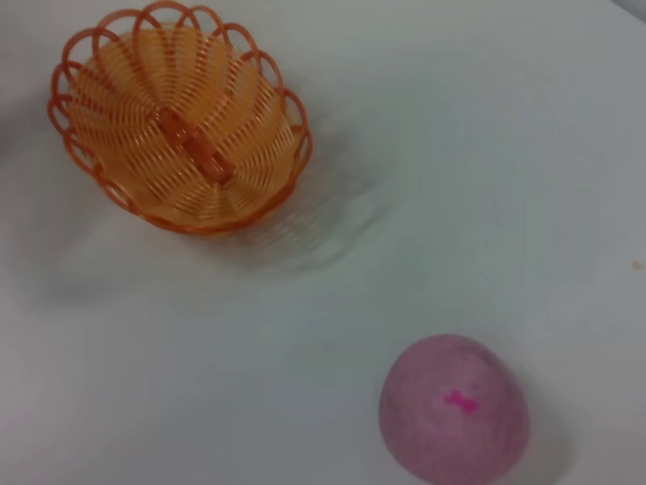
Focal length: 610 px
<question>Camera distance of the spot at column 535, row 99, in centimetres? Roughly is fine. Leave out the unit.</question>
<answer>39</answer>
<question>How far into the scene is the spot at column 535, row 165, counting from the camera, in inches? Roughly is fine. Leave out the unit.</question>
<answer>14</answer>
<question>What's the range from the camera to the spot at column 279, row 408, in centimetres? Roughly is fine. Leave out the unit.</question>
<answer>31</answer>
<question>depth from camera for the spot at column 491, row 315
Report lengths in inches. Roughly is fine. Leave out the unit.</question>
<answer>13</answer>
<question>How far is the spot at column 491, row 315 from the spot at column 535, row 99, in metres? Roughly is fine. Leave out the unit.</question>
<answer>0.15</answer>
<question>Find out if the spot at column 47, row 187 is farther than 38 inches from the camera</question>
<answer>no</answer>
